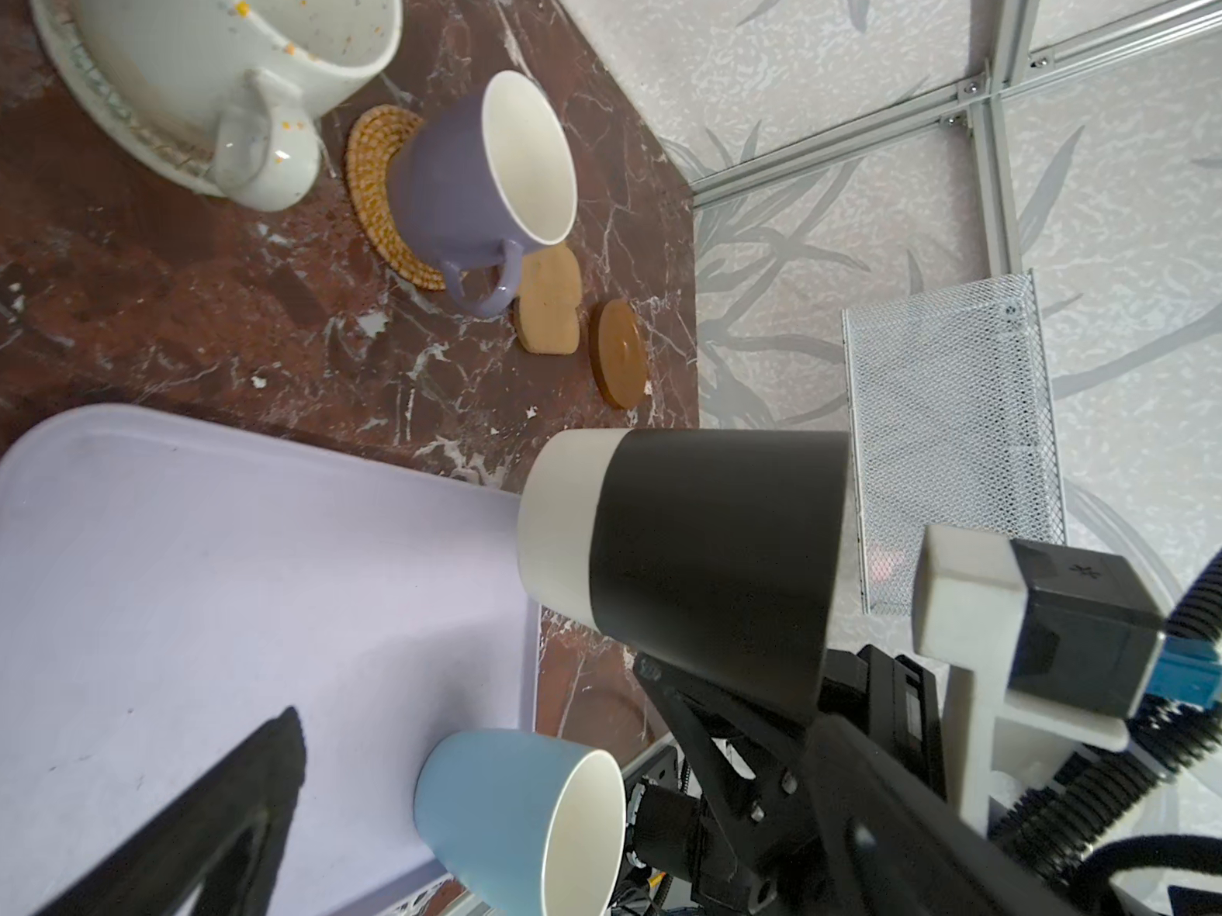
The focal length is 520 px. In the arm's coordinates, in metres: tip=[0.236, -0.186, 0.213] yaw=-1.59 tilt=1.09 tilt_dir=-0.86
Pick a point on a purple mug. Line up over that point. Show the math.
Purple mug: pixel (481, 187)
Going straight down, the gripper lands at: (129, 642)
Gap right in the picture ≈ 0.104 m
Gap up in the picture ≈ 0.209 m
Picture right, in the arm's axes = (cos(yaw), sin(yaw)) = (cos(-1.59), sin(-1.59)) = (-0.019, -1.000)
Picture up, in the arm's axes = (-sin(yaw), cos(yaw)) = (1.000, -0.019)
Move = gap right * picture right + gap up * picture up = 0.104 * (-0.019, -1.000) + 0.209 * (1.000, -0.019) = (0.207, -0.108) m
Goal = tip + move = (0.236, -0.186) + (0.207, -0.108) = (0.443, -0.294) m
Distance to move = sqrt(0.207^2 + (-0.108)^2) = 0.233 m
Already lined up (within 0.02 m)? 0.233 >= 0.02, so no
